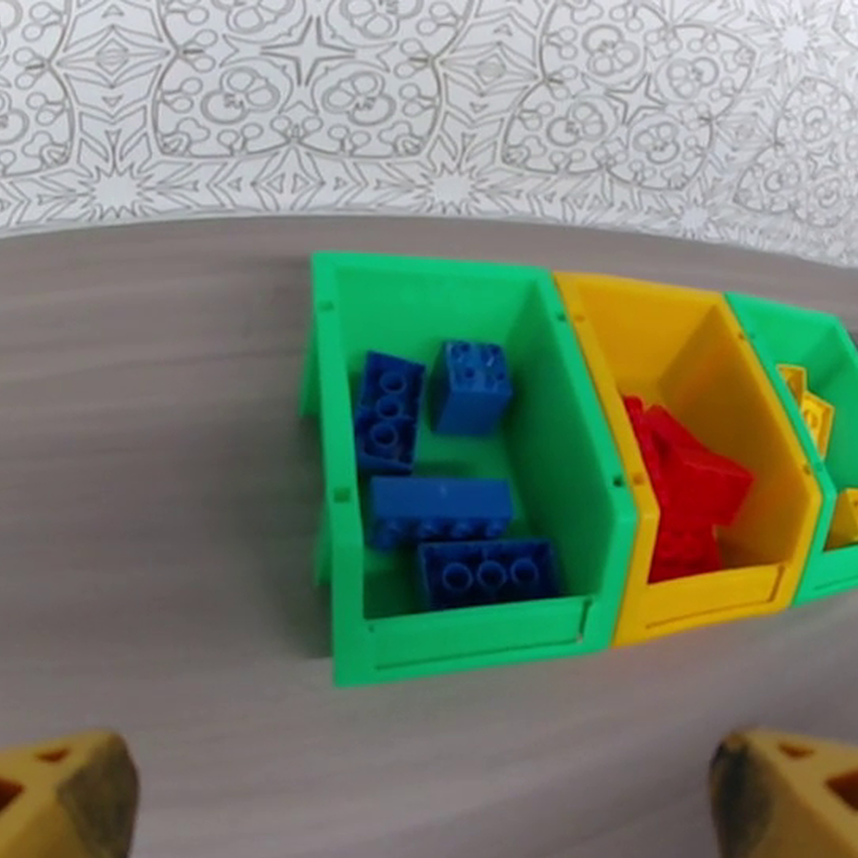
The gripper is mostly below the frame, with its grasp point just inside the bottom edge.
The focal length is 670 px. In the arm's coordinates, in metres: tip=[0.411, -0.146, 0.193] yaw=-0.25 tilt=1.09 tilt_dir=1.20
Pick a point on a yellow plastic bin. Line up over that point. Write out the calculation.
Yellow plastic bin: at (664, 345)
Going straight down, the gripper lands at: (306, 822)
Offset right in the picture: about 0.189 m
Offset up in the picture: about 0.259 m
Picture right, in the arm's axes = (cos(yaw), sin(yaw)) = (cos(-0.25), sin(-0.25)) = (0.969, -0.247)
Picture up, in the arm's axes = (-sin(yaw), cos(yaw)) = (0.247, 0.969)
Move = offset right * picture right + offset up * picture up = 0.189 * (0.969, -0.247) + 0.259 * (0.247, 0.969) = (0.247, 0.204) m
New position = tip + move = (0.411, -0.146) + (0.247, 0.204) = (0.658, 0.058) m
Length of the move = sqrt(0.247^2 + 0.204^2) = 0.320 m
Lined up before the move (within 0.02 m)? 0.320 >= 0.02, so no
